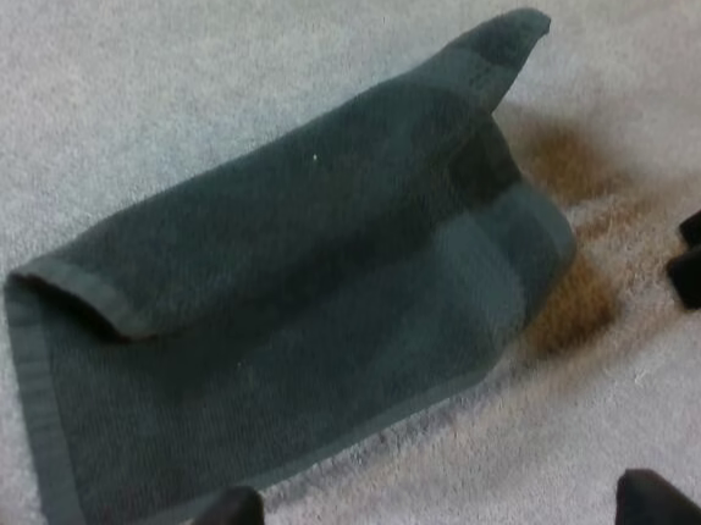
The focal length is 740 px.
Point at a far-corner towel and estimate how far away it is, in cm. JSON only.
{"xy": [259, 316], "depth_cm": 36.9}
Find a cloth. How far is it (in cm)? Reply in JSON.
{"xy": [155, 57], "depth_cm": 42.5}
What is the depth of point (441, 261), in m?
0.416
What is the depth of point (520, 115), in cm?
47.0
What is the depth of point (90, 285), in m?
0.334
